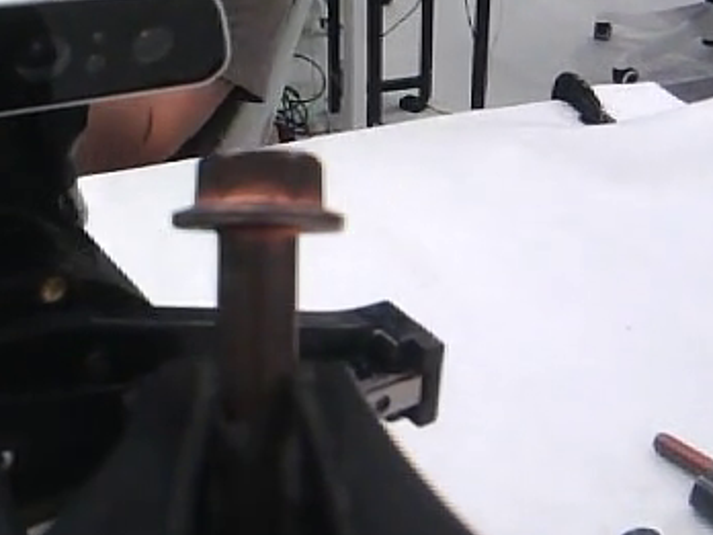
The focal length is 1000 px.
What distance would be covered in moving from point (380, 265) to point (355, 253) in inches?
0.76

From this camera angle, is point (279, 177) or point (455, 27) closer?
point (279, 177)

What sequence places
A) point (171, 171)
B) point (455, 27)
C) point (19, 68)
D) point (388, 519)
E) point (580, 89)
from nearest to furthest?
point (388, 519) → point (19, 68) → point (171, 171) → point (580, 89) → point (455, 27)

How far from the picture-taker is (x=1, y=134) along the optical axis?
6.75 inches

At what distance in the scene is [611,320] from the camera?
55.7 cm

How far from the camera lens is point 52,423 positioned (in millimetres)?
168

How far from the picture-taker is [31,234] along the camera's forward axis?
0.180 meters

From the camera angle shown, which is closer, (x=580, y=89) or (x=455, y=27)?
(x=580, y=89)

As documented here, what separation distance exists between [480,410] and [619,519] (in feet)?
0.264

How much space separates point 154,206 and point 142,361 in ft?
1.600

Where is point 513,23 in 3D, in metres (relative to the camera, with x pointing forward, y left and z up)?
(3.208, -0.501, 0.779)

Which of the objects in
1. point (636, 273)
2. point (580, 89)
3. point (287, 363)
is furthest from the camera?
point (580, 89)

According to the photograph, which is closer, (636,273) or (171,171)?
(636,273)

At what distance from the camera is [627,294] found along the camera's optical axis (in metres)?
0.577

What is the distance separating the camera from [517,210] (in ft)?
2.149

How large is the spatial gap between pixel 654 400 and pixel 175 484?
445 mm

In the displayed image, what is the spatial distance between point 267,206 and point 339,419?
0.073 feet

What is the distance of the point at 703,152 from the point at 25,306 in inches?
24.72

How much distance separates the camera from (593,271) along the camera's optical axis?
23.41 inches

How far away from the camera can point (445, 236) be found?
626mm

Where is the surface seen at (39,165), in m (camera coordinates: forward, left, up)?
(0.181, 0.059, 0.019)

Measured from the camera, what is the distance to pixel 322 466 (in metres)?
0.095

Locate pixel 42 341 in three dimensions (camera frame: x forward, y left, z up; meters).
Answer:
(0.165, 0.052, -0.012)
